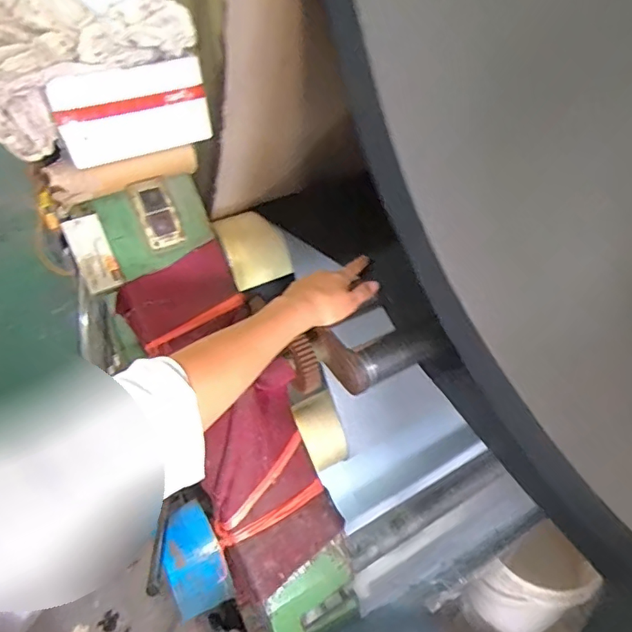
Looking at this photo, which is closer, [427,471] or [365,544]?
[365,544]

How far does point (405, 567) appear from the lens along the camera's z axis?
1055 mm

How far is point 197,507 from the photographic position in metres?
0.97

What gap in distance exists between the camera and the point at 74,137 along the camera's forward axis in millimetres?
506

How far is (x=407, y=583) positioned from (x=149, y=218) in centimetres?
87.0

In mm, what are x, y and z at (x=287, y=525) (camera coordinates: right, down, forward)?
(-33, 245, 597)

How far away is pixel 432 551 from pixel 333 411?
41.2 cm

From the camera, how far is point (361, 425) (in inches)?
38.38

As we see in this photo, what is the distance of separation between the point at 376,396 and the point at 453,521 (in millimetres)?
391

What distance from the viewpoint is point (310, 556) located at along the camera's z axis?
602mm

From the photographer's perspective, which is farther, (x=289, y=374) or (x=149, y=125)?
(x=289, y=374)

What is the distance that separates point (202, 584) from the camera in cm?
90.9

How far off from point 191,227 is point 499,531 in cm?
91.4

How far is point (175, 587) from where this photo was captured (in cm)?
89.6

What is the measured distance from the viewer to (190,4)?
61.9cm

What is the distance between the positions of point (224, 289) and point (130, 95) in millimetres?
235

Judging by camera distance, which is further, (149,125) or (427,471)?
(427,471)

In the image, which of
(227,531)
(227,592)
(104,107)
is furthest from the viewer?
(227,592)

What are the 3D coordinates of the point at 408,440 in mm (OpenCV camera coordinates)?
(188, 252, 1038)

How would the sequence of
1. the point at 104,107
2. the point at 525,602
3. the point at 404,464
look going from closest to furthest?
the point at 104,107, the point at 404,464, the point at 525,602

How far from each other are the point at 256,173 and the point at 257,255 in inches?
5.07

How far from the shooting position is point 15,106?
0.48m

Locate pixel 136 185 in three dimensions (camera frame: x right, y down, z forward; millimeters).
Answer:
(-198, -144, 563)
